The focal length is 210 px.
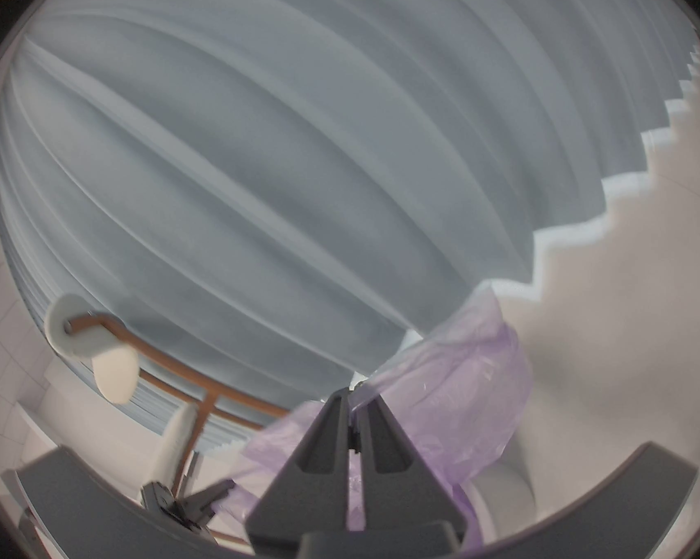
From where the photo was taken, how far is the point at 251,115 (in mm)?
232

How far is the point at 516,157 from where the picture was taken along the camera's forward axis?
0.253 metres

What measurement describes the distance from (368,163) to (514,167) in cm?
24.7

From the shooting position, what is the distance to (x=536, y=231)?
36.6 cm

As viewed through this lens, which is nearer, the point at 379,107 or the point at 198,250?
the point at 379,107

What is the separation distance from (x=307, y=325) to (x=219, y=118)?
38.6cm

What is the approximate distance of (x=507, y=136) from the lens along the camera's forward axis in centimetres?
23.2

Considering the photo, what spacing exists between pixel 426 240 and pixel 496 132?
0.210 metres

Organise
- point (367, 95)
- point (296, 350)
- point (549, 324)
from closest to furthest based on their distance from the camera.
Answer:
point (367, 95) → point (549, 324) → point (296, 350)

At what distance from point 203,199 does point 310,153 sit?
0.227m

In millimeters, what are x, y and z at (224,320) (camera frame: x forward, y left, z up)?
(449, 294, -95)

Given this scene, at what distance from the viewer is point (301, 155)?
26.2 cm

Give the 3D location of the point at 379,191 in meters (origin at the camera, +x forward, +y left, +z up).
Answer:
(0.308, -0.045, 0.135)

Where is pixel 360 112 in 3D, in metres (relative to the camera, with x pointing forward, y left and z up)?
(0.226, -0.012, 0.211)

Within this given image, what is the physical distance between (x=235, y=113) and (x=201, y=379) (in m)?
0.471

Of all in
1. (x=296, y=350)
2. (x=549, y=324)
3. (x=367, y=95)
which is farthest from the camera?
(x=296, y=350)

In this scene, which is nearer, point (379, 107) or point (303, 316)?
point (379, 107)

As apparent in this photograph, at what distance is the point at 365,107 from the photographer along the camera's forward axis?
8.57 inches

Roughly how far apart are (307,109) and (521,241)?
0.407m

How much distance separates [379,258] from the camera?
32.2 centimetres

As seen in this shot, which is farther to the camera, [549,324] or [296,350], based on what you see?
[296,350]

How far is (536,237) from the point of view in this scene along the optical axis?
36.6 cm

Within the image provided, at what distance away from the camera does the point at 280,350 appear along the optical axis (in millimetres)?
504
